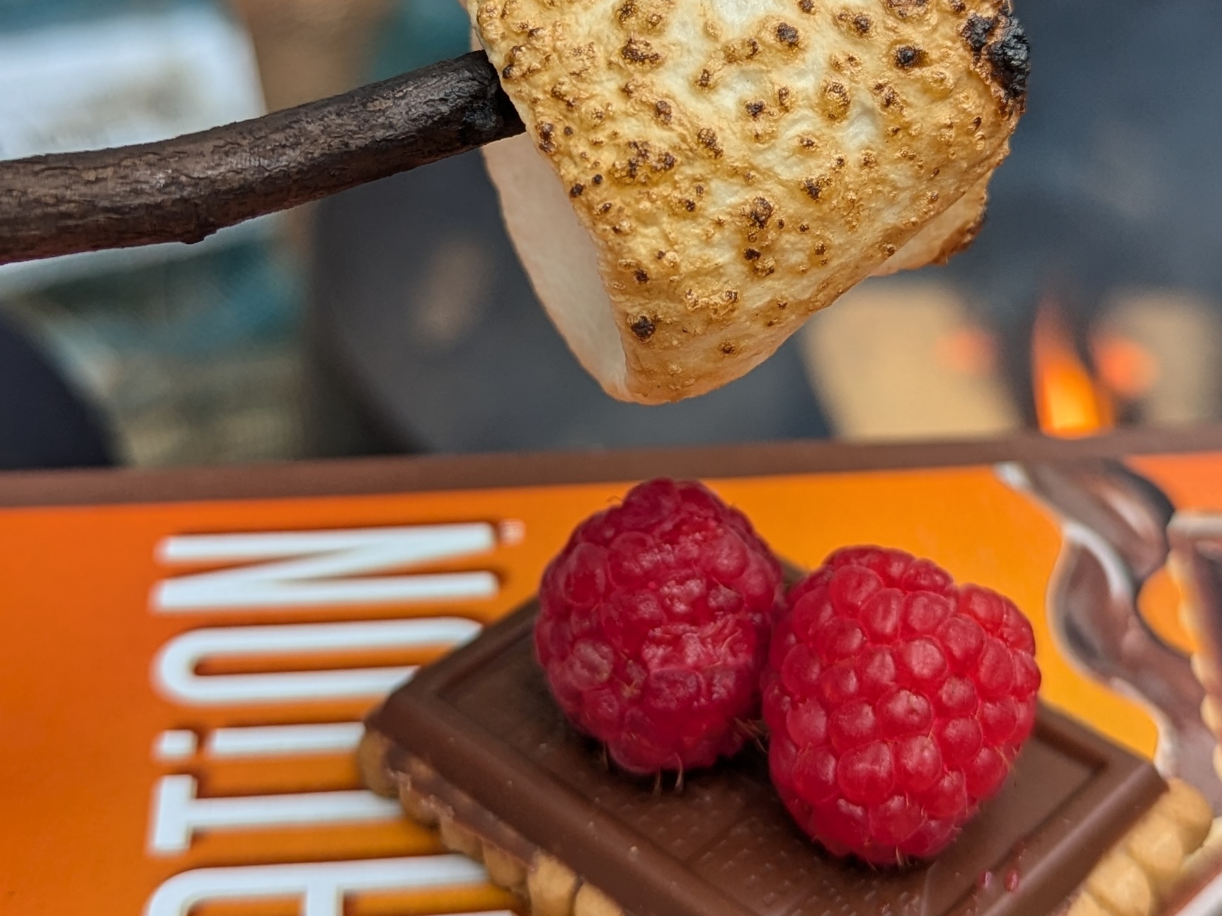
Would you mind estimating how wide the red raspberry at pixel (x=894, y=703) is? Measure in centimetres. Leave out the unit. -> 2.0
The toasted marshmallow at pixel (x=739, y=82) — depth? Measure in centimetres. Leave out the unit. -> 19.6
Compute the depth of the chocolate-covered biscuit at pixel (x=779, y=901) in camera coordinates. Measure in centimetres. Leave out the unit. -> 21.8
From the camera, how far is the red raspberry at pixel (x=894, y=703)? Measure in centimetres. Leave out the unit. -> 21.3
